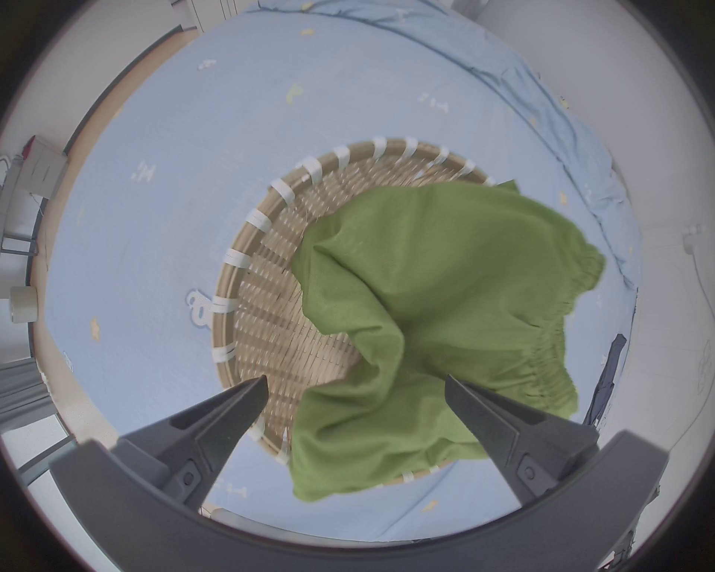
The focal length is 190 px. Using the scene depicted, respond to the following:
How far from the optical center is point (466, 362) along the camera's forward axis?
115 millimetres

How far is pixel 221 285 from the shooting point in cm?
9.6

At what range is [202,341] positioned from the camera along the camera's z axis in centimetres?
16.5

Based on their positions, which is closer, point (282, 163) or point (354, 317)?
point (354, 317)

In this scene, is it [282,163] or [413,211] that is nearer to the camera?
[413,211]

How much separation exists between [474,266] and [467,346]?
5.2 centimetres

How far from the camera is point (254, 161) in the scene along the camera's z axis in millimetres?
176

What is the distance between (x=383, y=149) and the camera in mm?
119

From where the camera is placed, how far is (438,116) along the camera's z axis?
0.212 m

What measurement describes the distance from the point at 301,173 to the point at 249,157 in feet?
0.436

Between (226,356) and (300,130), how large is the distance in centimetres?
24.1

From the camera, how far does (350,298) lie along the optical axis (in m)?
0.105

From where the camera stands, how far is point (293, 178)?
10.6 centimetres

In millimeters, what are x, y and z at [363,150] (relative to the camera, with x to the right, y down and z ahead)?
(4, -94, 116)

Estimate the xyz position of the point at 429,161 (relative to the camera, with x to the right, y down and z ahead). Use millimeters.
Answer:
(56, -99, 130)

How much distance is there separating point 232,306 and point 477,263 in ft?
0.482

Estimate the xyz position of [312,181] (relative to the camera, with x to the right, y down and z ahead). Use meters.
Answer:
(-0.029, -0.069, 0.116)

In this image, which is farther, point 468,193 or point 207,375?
point 207,375

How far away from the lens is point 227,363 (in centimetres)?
9.5

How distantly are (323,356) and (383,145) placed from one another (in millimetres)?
182

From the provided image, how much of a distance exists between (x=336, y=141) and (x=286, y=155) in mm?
60
